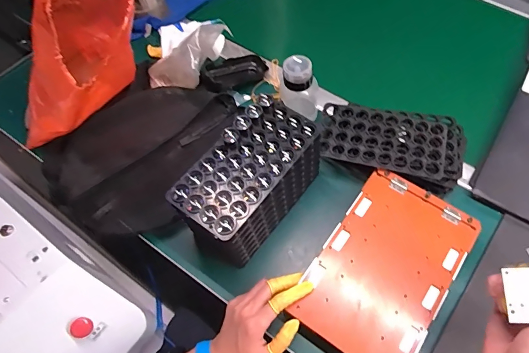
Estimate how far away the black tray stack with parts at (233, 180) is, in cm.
51.0
